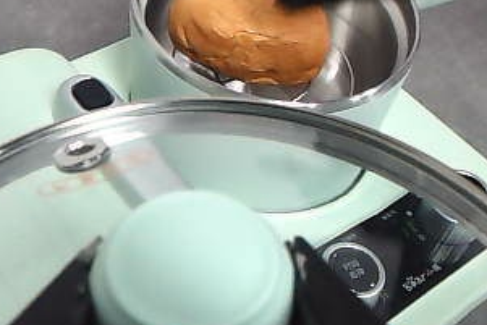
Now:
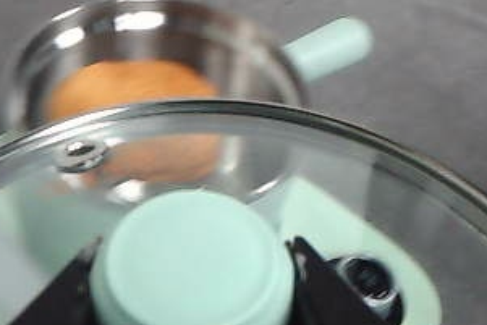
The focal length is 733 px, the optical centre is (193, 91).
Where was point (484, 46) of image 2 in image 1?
out of view
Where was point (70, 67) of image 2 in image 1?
out of view
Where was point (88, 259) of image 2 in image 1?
on the gripper
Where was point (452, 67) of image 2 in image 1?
out of view
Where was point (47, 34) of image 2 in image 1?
out of view
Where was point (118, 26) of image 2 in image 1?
out of view
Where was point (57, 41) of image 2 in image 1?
out of view
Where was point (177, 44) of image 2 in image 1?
out of view
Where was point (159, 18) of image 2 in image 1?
out of view
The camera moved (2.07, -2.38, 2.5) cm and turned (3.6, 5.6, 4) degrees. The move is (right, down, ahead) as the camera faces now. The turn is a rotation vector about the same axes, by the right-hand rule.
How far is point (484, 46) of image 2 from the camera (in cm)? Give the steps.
In image 1: out of view, so can't triangulate
Depth: about 67.6 cm
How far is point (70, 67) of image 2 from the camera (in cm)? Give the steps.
In image 1: out of view, so can't triangulate
Depth: about 40.7 cm
